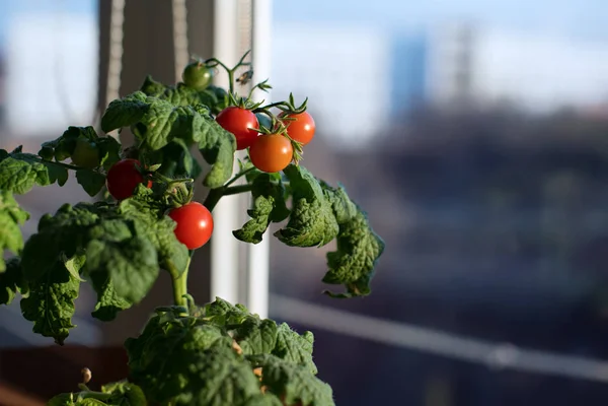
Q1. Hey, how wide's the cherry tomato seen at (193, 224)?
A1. 1.0 inches

